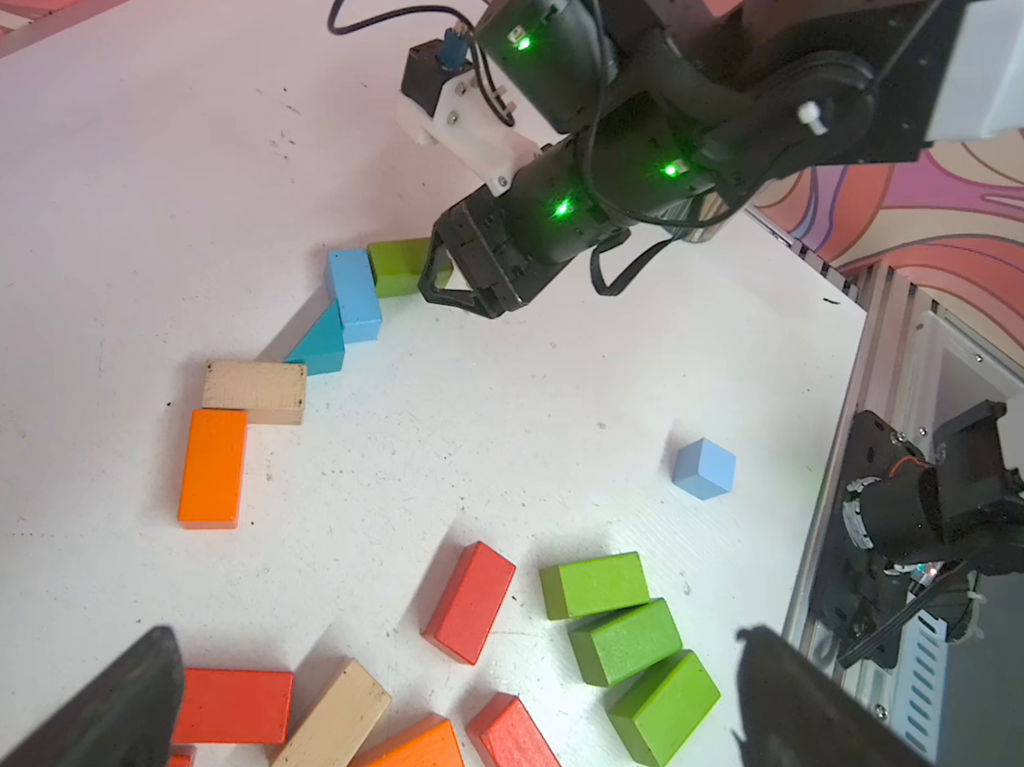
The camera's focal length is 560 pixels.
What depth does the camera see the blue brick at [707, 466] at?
408 mm
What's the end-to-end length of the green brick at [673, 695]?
65 mm
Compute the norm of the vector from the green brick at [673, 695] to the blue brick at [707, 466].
145 mm
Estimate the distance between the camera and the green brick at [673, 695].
335 mm
